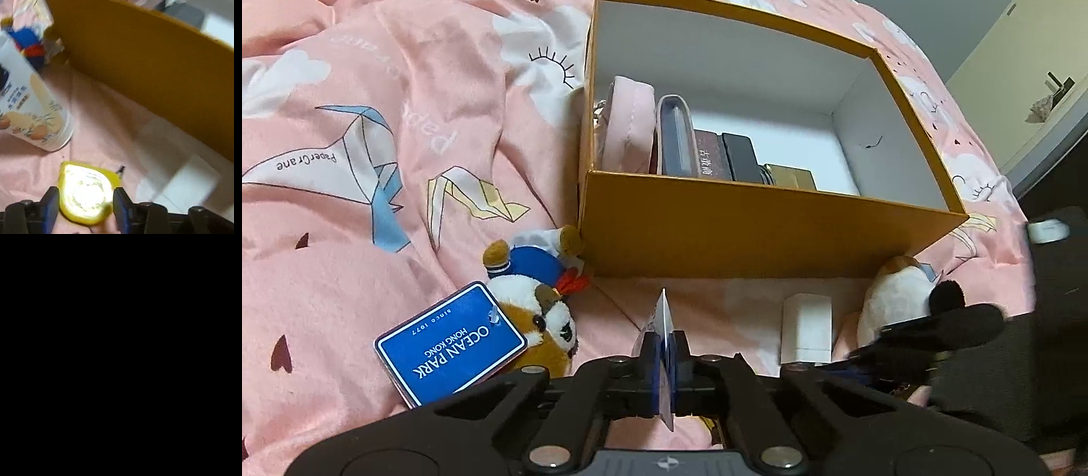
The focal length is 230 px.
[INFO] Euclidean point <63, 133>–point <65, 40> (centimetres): 8.9
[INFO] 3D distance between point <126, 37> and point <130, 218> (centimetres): 11.9
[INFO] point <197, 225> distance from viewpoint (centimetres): 7.9
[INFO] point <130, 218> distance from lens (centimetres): 9.7
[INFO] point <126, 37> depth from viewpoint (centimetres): 16.1
